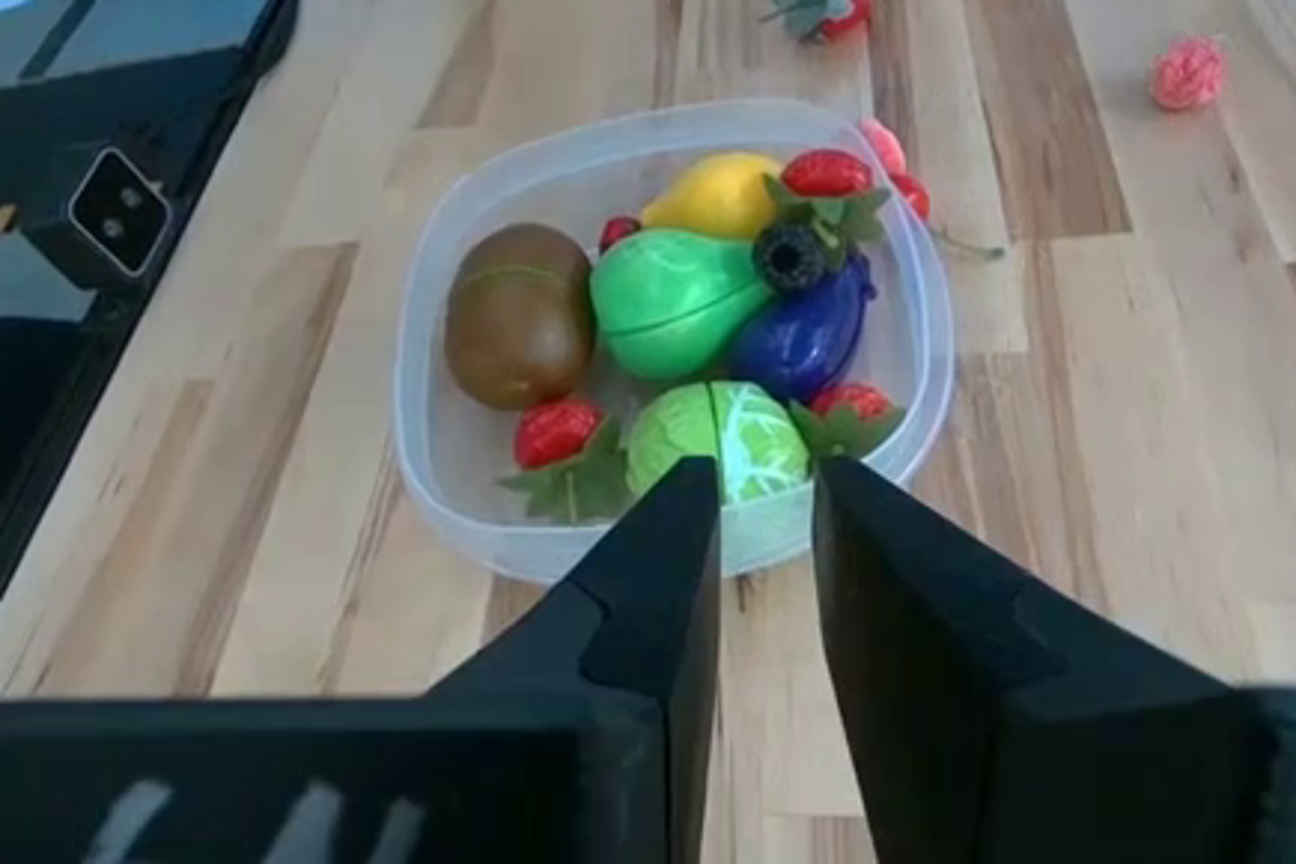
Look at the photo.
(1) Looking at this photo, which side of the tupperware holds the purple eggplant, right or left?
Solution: right
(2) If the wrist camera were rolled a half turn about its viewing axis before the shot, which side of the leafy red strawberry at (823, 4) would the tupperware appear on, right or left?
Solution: right
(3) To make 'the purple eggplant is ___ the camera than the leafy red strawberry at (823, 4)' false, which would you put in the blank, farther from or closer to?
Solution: farther from
